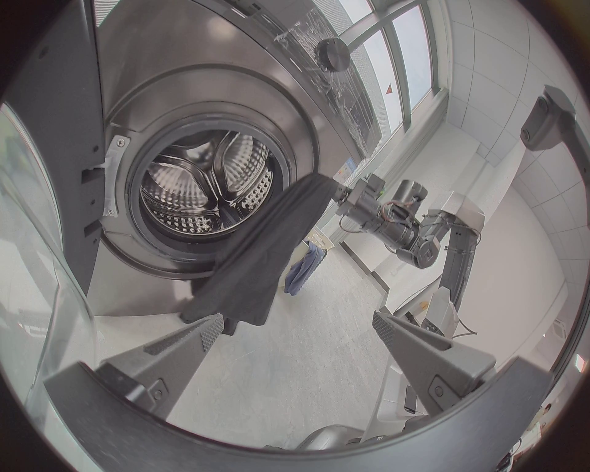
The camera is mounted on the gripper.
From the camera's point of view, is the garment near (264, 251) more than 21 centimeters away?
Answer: yes
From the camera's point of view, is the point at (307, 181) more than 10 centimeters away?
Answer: yes
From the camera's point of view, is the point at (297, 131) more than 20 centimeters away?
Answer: yes
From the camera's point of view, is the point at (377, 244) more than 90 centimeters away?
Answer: yes
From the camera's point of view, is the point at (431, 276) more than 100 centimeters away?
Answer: yes
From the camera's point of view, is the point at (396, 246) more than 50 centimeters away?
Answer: no
